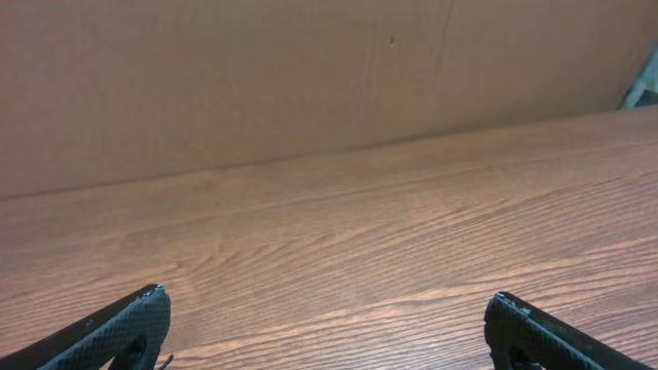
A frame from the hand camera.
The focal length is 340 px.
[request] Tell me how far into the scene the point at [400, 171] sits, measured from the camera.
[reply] Somewhere near 22.0 inches.
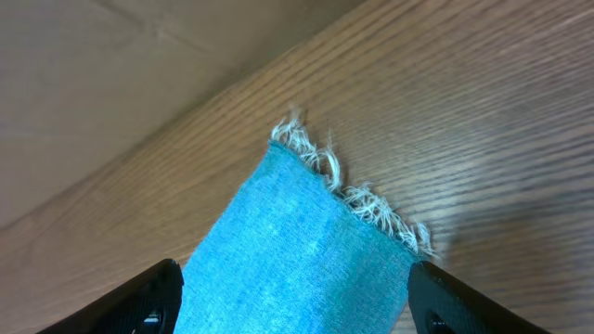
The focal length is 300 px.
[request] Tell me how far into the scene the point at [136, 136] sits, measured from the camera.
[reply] Somewhere near 12.6 inches.
